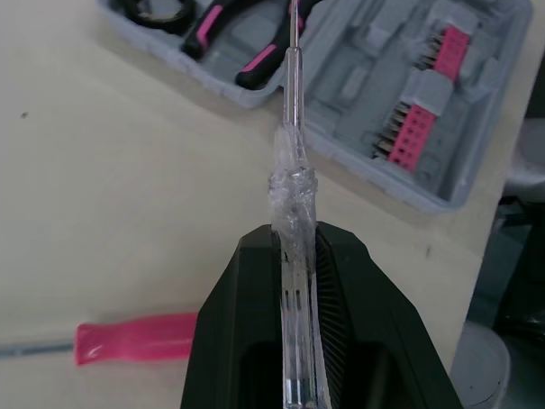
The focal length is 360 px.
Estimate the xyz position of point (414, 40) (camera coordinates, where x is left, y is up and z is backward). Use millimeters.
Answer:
(-99, 114, -247)

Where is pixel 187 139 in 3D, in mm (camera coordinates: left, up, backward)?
(51, 39, -212)

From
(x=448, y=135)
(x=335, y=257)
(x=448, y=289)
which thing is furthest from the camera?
(x=448, y=135)

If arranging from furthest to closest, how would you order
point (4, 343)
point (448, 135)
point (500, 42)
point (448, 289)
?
point (500, 42), point (448, 135), point (448, 289), point (4, 343)

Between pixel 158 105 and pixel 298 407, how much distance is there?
0.625 feet

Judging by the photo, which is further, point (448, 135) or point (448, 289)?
point (448, 135)

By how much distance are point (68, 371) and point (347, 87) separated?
0.718ft

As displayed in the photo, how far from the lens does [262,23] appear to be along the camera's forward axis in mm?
231

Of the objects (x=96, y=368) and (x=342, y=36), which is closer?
(x=96, y=368)

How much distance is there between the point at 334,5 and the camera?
235mm

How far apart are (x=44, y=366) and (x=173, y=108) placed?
15.3 centimetres

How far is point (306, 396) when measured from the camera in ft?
0.248

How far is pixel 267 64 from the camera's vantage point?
21.1 cm

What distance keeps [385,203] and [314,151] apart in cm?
5.3

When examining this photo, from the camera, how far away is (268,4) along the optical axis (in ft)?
0.771

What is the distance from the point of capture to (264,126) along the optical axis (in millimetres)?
221

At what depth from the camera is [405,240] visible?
0.213 metres

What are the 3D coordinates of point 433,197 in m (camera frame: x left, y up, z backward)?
(-0.091, 0.004, -0.200)

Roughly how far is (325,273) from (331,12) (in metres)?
0.211

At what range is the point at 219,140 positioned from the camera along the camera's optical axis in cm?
21.5

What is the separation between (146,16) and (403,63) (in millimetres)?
168

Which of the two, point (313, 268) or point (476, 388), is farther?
point (476, 388)

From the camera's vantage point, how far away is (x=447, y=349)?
0.199 metres
